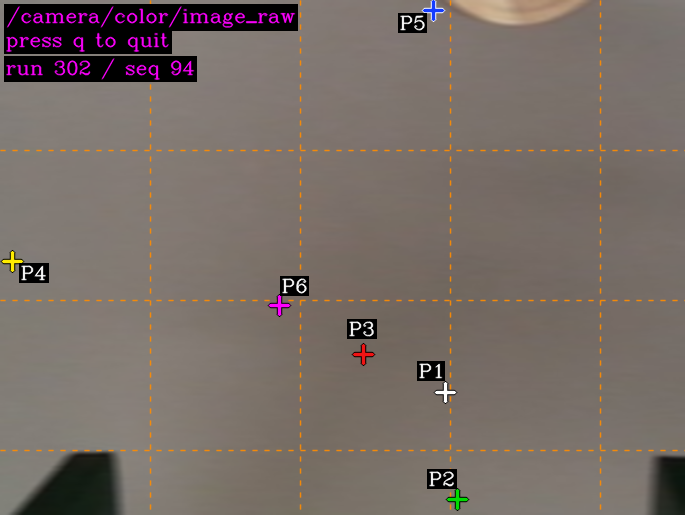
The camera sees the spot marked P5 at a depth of 562 millimetres.
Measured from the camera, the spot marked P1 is 672 millimetres away.
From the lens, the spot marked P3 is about 659 millimetres away.
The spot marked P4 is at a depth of 629 millimetres.
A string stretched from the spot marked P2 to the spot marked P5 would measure 373 millimetres.
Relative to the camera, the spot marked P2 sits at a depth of 710 millimetres.
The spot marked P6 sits 643 millimetres from the camera.
